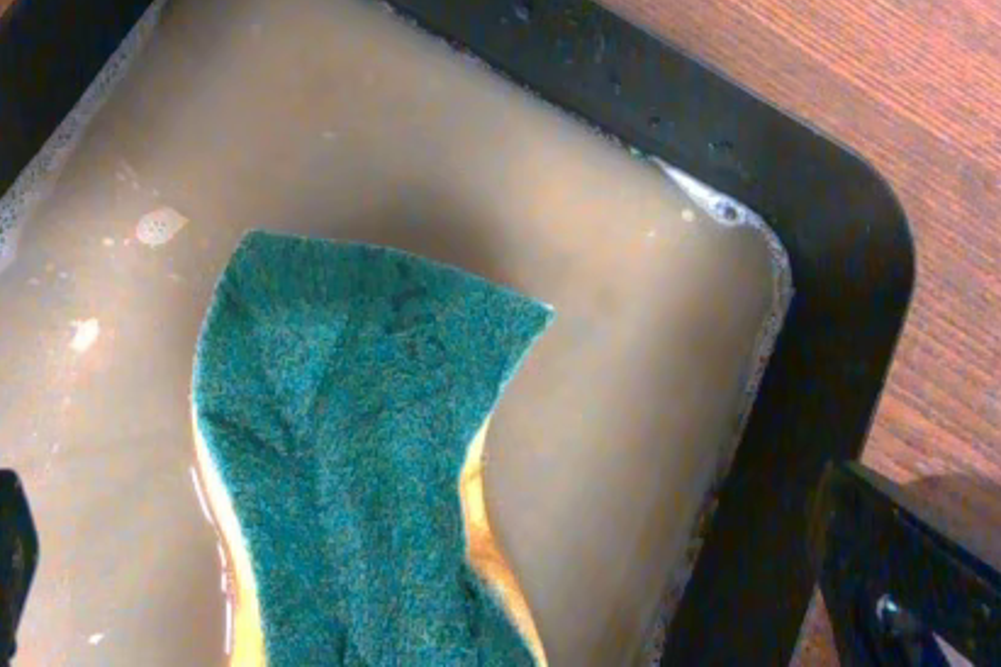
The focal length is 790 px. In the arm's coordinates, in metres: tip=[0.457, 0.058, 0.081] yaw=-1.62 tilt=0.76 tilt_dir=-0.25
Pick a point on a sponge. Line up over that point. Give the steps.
Sponge: at (364, 342)
Going straight down, the gripper lands at: (365, 492)
Error right in the picture ≈ -0.001 m
Error up in the picture ≈ 0.029 m
Picture right, in the arm's axes = (cos(yaw), sin(yaw)) = (cos(-1.62), sin(-1.62)) = (-0.049, -0.999)
Picture up, in the arm's axes = (-sin(yaw), cos(yaw)) = (0.999, -0.049)
Move = error right * picture right + error up * picture up = -0.001 * (-0.049, -0.999) + 0.029 * (0.999, -0.049) = (0.029, 0.000) m
New position = tip + move = (0.457, 0.058) + (0.029, 0.000) = (0.486, 0.058) m
Distance to move = sqrt(0.029^2 + 0.000^2) = 0.029 m
Already lined up (within 0.02 m)? 0.029 >= 0.02, so no
